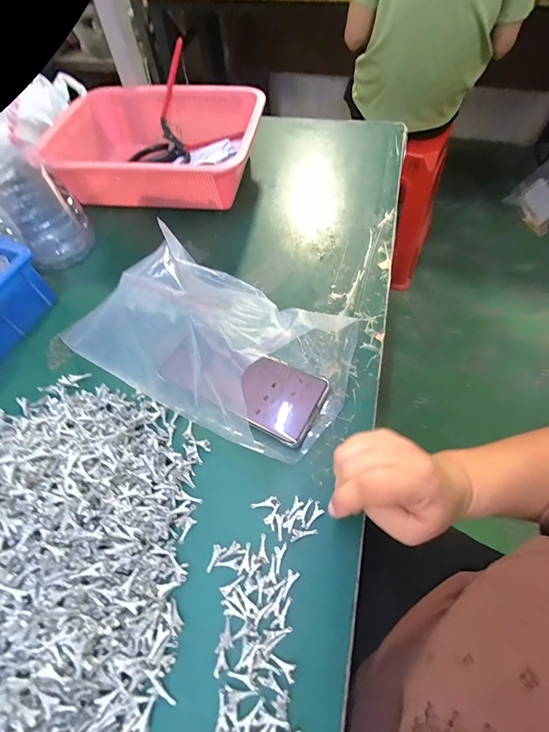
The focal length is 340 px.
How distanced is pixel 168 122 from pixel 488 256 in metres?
1.359

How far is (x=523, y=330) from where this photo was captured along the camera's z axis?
118.3cm

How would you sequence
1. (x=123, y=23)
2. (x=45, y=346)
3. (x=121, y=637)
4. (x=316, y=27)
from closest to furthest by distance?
(x=121, y=637), (x=45, y=346), (x=123, y=23), (x=316, y=27)

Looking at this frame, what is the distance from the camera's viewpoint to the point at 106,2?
0.462 meters

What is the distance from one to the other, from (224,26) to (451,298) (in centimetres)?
159.7

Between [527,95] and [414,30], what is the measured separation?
1.466 meters

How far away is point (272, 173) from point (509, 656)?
0.608 metres

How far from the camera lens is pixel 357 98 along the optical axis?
99.7cm

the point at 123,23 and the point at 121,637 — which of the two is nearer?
the point at 121,637

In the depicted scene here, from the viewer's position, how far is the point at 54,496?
262mm

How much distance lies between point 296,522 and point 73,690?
18.0 cm

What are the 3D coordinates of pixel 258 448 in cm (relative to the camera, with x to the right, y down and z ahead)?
(-1.4, 7.5, 31.3)

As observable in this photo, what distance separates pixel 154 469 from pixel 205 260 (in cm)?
28.0

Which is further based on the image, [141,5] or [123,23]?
[141,5]

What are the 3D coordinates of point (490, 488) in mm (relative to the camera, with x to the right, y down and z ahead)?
(166, 94, 265)

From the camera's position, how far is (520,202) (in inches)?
62.97

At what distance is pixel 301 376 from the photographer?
0.342 meters

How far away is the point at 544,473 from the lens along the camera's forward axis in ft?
0.911

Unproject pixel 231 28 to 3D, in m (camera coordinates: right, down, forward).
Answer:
(-0.195, -1.548, 1.580)

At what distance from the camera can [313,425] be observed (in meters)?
0.324

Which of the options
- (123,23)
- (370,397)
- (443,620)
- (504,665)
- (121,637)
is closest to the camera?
(504,665)

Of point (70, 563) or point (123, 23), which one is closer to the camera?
point (70, 563)

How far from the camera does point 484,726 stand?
154mm
